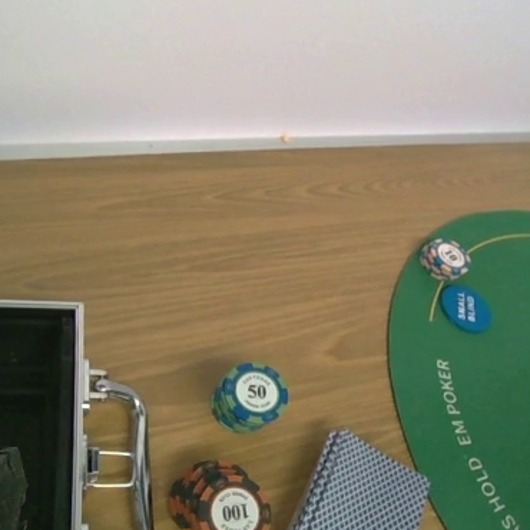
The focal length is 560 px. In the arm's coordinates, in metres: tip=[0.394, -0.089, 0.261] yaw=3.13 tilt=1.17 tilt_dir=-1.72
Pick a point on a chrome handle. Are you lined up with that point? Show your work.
Chrome handle: at (142, 470)
Spot straight below the gripper: below the image
Offset right in the image ≈ -0.008 m
Offset up in the image ≈ 0.091 m
Image right, in the arm's axes = (cos(yaw), sin(yaw)) = (cos(3.13), sin(3.13)) = (-1.000, 0.012)
Image up, in the arm's axes = (-sin(yaw), cos(yaw)) = (-0.012, -1.000)
Move = offset right × image right + offset up × image up = -0.008 × (-1.000, 0.012) + 0.091 × (-0.012, -1.000) = (0.007, -0.091) m
Goal = tip + move = (0.394, -0.089) + (0.007, -0.091) = (0.401, -0.180) m
Distance to move = √(0.007² + (-0.091)²) = 0.091 m
Lined up (within 0.02 m)? 0.091 ≥ 0.02, so no
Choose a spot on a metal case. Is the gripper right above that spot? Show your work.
Metal case: at (80, 406)
Spot straight below the gripper: below the image
Offset right in the image ≈ -0.048 m
Offset up in the image ≈ 0.114 m
Image right, in the arm's axes = (cos(yaw), sin(yaw)) = (cos(3.13), sin(3.13)) = (-1.000, 0.012)
Image up, in the arm's axes = (-sin(yaw), cos(yaw)) = (-0.012, -1.000)
Move = offset right × image right + offset up × image up = -0.048 × (-1.000, 0.012) + 0.114 × (-0.012, -1.000) = (0.047, -0.115) m
Goal = tip + move = (0.394, -0.089) + (0.047, -0.115) = (0.441, -0.204) m
Distance to move = √(0.047² + (-0.115)²) = 0.124 m
Lined up (within 0.02 m)? 0.124 ≥ 0.02, so no
